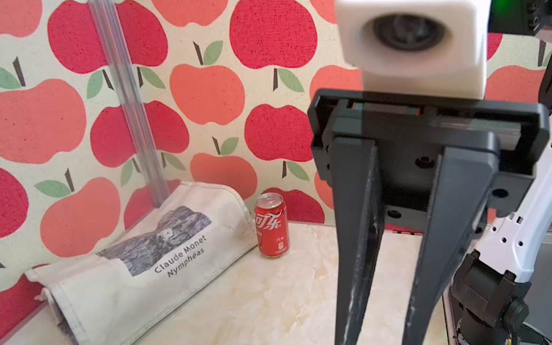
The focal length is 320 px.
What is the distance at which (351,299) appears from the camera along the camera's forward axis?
0.113m

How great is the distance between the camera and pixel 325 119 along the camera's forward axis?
154mm

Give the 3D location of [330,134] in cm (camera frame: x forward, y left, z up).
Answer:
(14.0, -2.5, 1.5)

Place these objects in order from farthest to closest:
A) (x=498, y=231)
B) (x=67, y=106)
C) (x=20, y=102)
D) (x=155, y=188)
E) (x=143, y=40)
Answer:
1. (x=155, y=188)
2. (x=143, y=40)
3. (x=67, y=106)
4. (x=20, y=102)
5. (x=498, y=231)

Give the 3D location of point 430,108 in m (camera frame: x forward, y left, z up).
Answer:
(0.130, -0.066, 0.026)

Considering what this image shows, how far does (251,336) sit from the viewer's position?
52.5 cm

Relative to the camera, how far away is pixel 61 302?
51.7 centimetres

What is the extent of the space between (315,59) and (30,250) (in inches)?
25.11

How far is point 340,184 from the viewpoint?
0.423 feet

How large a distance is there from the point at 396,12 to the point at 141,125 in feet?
2.880

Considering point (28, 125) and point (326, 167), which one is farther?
point (28, 125)

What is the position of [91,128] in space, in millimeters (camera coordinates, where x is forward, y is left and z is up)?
(787, 393, 88)

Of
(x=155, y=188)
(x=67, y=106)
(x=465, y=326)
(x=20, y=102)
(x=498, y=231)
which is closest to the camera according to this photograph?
(x=498, y=231)

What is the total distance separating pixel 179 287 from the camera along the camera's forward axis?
602mm

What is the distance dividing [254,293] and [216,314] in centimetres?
7.3

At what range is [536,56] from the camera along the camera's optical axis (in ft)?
1.740

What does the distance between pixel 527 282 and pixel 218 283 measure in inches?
20.21

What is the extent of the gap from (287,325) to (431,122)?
0.482 metres

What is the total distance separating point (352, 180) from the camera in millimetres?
127

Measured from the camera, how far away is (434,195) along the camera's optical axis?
0.363 ft

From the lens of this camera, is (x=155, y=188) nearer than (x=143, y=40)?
No

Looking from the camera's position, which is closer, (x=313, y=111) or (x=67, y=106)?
(x=313, y=111)

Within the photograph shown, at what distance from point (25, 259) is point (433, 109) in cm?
76.7
